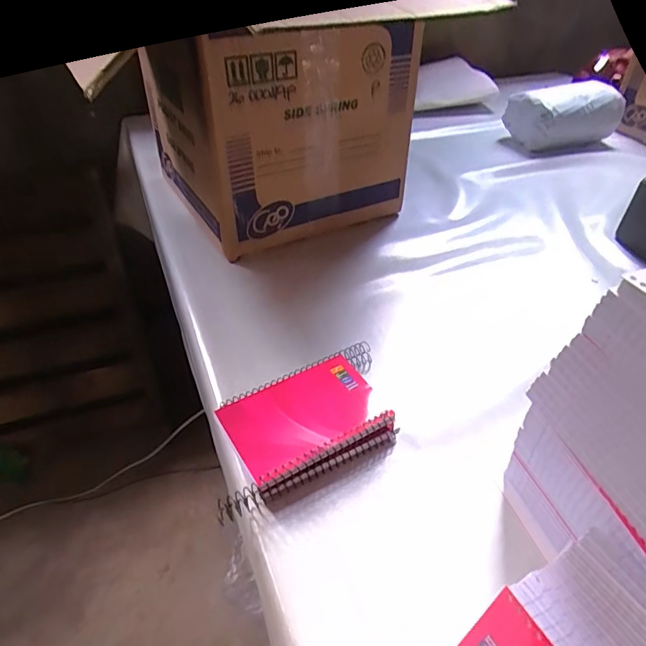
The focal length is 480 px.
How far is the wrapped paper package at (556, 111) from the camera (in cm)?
93.5
